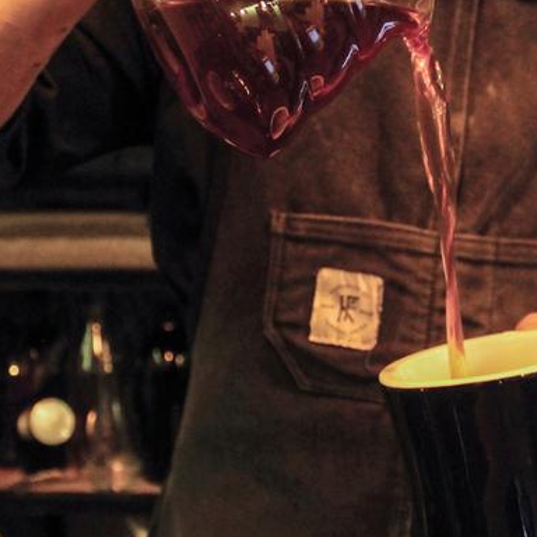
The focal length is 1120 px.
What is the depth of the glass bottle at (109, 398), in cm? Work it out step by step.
Endpoints: (88, 310), (127, 490)
True size ≈ 34.1 cm
Size in the image = √((127 - 88)² + (490 - 310)²) = 184 px
Depth = focal length × true size / size in the image = 1120 × 34.1 / 184 = 207.6 cm
